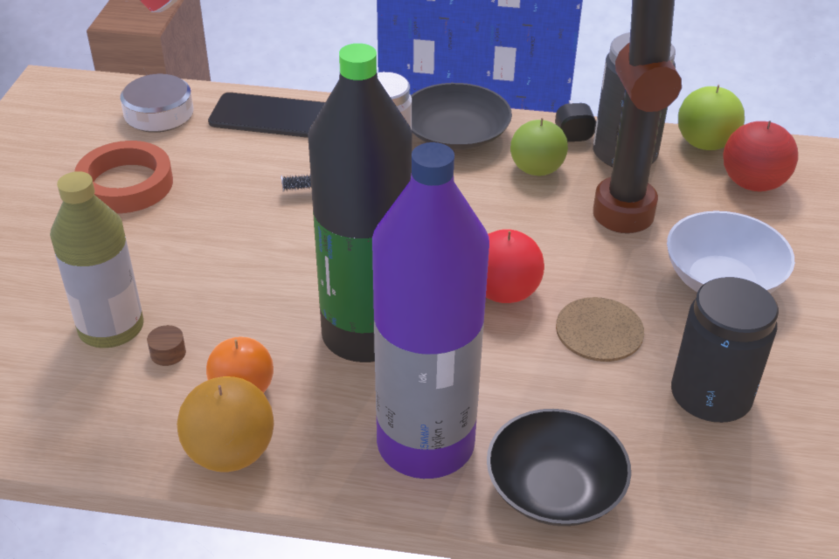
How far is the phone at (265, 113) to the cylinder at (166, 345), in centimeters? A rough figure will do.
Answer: approx. 41cm
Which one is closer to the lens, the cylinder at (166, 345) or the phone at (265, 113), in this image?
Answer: the cylinder
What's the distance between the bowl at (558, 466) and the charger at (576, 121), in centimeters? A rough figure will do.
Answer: approx. 50cm
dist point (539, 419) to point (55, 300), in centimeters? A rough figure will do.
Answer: approx. 51cm
